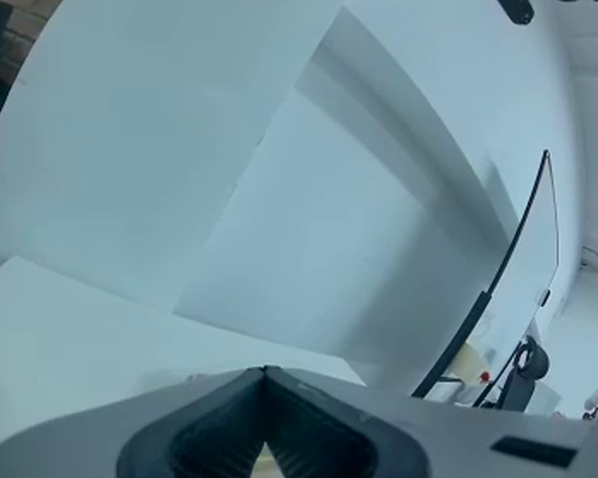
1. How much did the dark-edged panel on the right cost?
I can't tell its price from a photo.
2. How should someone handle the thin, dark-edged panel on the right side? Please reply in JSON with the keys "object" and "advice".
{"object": "thin panel with a dark edge", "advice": "Hold it gently by its edges, avoid bending it, and keep it clear of the items next to it."}
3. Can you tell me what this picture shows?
A wide-angle, bluish view past a dark gripper shows pale, smooth surfaces with a recessed area, and a thin dark-edged panel on the right with a few small items near it.
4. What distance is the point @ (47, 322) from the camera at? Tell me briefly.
The point @ (47, 322) sits about 221 mm away.
